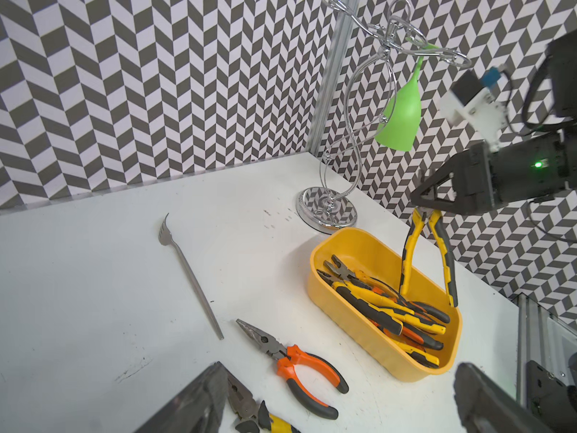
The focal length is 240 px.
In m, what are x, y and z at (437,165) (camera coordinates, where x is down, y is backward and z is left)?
(-0.122, -0.564, -0.378)

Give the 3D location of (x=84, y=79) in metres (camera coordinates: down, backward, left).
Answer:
(-0.171, -0.394, 0.268)

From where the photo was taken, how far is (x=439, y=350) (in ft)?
0.97

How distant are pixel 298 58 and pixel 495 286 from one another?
72.4 centimetres

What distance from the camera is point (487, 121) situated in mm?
235

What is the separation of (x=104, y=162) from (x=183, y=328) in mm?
300

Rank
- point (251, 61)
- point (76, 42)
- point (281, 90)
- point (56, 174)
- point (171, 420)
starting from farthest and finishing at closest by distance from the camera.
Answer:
1. point (281, 90)
2. point (251, 61)
3. point (56, 174)
4. point (76, 42)
5. point (171, 420)

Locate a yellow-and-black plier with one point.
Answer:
(407,255)

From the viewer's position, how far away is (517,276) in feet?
1.62

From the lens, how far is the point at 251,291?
377 millimetres

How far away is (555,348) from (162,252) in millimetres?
747

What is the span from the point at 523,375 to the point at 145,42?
30.60 inches

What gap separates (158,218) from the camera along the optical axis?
17.93 inches

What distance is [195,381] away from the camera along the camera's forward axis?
0.09 m

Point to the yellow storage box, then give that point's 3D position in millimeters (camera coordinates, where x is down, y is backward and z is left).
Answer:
(355, 329), at (148, -320, -94)

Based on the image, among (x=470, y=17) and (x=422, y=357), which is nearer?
(x=422, y=357)

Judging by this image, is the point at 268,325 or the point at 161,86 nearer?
the point at 268,325

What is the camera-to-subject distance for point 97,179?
463 millimetres

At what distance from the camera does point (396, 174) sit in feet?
2.12
